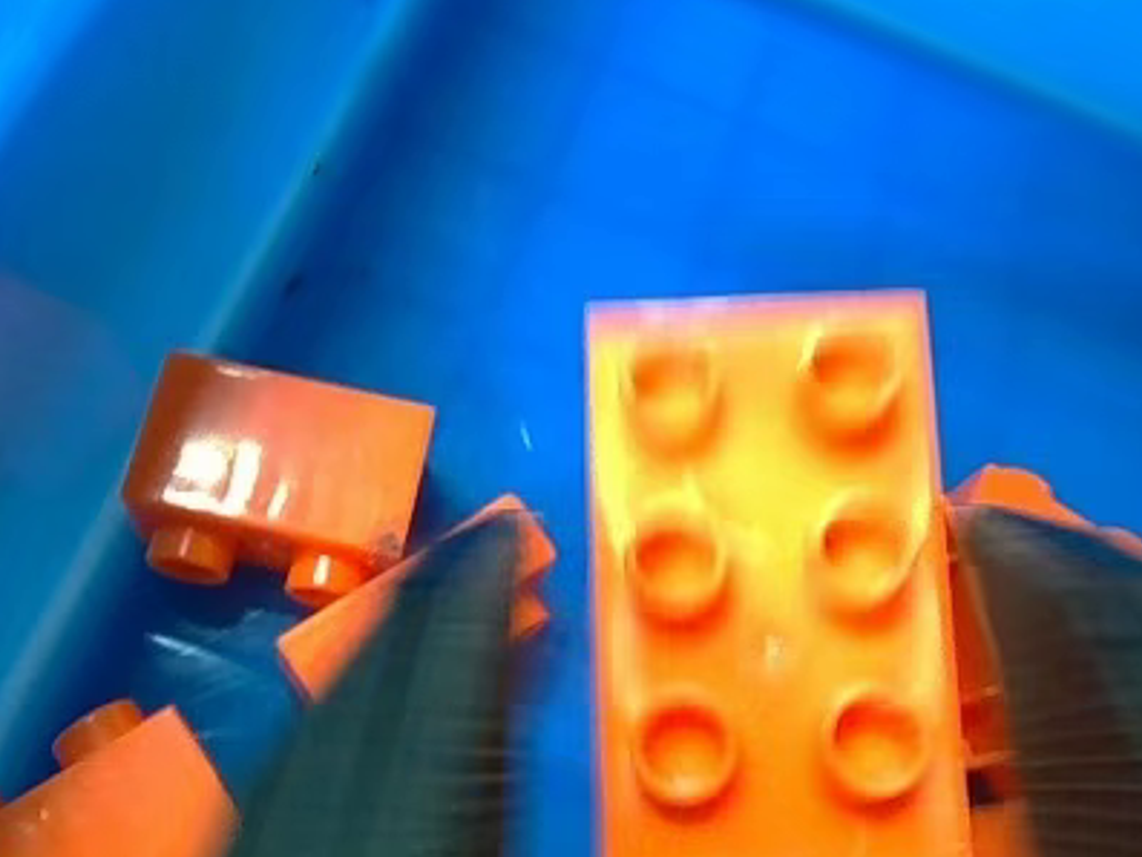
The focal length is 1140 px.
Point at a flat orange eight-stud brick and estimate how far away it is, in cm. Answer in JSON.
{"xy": [778, 706], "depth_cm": 9.5}
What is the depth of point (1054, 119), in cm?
19.6
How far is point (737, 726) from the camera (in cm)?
9.4
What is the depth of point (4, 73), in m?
0.092
